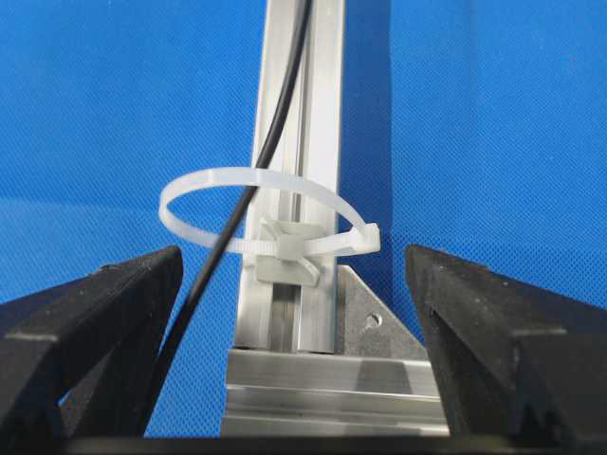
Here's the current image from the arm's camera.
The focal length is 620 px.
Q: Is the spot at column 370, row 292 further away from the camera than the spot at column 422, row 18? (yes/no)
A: no
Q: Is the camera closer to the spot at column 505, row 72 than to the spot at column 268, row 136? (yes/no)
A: no
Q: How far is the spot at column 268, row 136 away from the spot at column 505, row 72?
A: 117 mm
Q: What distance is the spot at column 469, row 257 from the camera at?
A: 224 mm
